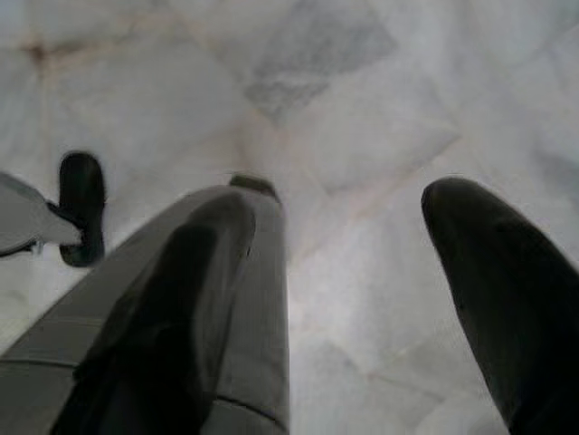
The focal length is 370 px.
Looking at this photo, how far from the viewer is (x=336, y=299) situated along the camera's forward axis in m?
0.65

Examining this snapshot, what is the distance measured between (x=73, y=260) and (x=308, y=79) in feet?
1.52

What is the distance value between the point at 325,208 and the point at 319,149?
0.330 ft

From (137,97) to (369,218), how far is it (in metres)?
0.44

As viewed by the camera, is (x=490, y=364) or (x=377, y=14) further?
(x=377, y=14)

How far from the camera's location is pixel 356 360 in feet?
2.19

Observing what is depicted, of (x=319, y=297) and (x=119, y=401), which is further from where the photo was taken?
(x=319, y=297)

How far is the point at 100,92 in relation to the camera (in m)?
0.60

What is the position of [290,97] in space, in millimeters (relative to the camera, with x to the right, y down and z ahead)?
(1, -194, 615)

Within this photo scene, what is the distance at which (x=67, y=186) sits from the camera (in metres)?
0.52

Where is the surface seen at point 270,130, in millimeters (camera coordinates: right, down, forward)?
(-33, -140, 619)

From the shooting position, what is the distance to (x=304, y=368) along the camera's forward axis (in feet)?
2.18

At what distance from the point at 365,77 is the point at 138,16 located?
1.260 ft

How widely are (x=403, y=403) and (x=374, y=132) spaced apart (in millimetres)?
500

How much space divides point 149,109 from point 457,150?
52.6cm

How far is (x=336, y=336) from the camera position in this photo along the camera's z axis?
2.170 feet

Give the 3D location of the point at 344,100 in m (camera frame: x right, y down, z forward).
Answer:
(0.091, -0.191, 0.619)

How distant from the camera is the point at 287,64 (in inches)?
24.00

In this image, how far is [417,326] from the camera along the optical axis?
668 millimetres

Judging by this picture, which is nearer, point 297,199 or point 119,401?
point 119,401

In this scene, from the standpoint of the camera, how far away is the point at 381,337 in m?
0.67
